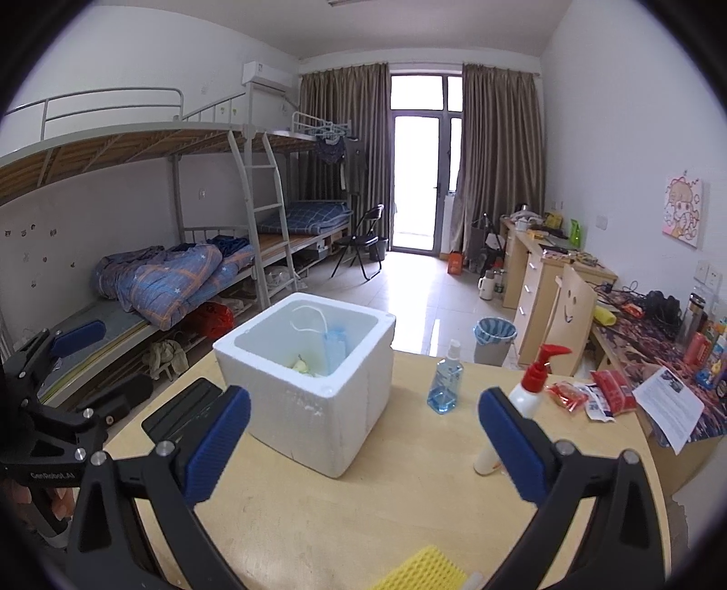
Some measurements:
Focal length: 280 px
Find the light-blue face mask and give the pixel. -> 335,348
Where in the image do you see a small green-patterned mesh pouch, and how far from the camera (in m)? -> I don't see the small green-patterned mesh pouch anywhere in the frame.
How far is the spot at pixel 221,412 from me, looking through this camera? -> approx. 0.085 metres
